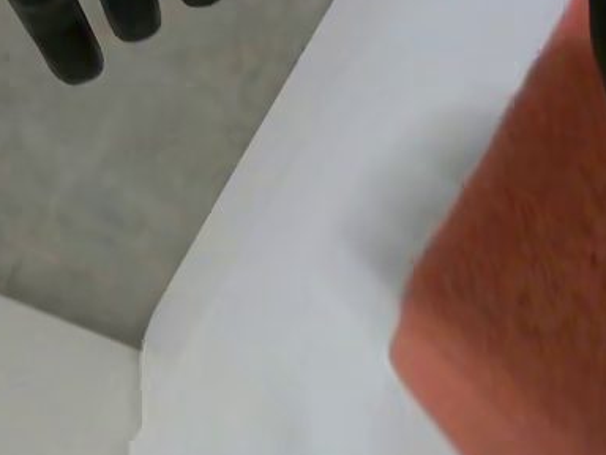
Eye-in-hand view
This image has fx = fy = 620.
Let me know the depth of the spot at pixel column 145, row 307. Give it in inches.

24.7

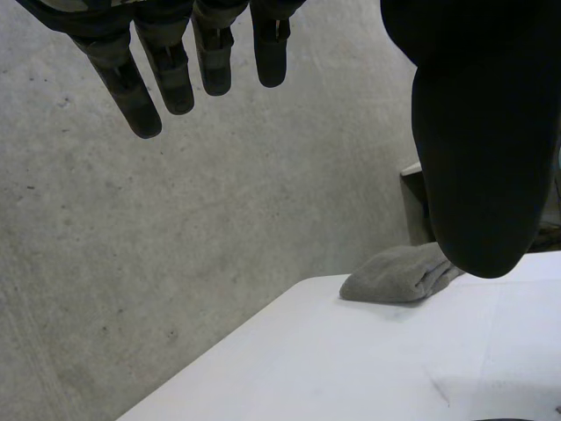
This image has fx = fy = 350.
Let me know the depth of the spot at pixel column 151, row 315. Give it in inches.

26.8

